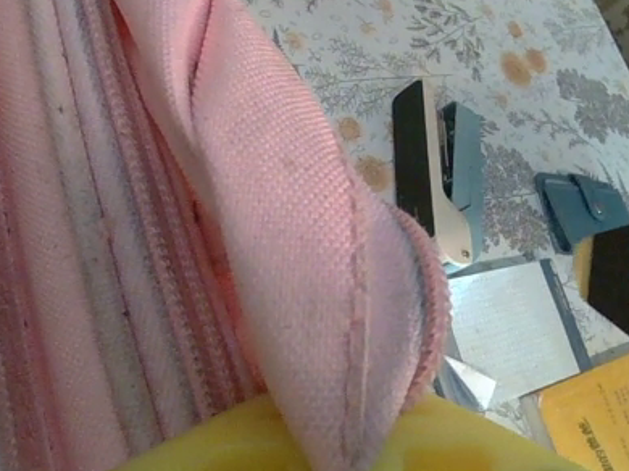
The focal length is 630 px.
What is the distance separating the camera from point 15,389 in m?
0.10

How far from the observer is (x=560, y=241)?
0.55 metres

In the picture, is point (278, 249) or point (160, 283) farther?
point (160, 283)

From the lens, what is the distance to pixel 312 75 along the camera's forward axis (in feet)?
1.55

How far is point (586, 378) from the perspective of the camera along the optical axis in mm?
489

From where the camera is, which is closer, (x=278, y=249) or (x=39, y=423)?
(x=278, y=249)

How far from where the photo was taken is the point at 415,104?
1.560 ft

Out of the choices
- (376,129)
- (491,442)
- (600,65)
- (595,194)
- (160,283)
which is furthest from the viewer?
(600,65)

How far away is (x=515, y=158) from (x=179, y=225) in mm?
509

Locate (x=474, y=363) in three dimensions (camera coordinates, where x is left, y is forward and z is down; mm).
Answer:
(-113, 448, 89)

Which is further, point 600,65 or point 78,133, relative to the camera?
point 600,65

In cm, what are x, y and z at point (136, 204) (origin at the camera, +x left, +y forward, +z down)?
(2.7, 9.7, -0.5)

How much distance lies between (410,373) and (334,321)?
1.1 centimetres

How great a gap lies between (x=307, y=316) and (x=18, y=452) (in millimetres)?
58

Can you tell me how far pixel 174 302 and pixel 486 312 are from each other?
1.319 feet

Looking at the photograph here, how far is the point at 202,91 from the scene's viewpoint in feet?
0.29

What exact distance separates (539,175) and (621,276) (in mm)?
280

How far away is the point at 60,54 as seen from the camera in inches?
4.01

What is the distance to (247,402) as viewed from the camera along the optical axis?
8.5 cm

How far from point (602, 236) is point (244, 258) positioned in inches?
11.10

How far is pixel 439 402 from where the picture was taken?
0.272 ft

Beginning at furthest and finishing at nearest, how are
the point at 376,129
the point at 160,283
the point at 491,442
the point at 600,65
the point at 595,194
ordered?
the point at 600,65, the point at 595,194, the point at 376,129, the point at 160,283, the point at 491,442

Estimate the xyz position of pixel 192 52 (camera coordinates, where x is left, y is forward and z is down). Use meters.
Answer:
(0.018, 0.093, -0.027)
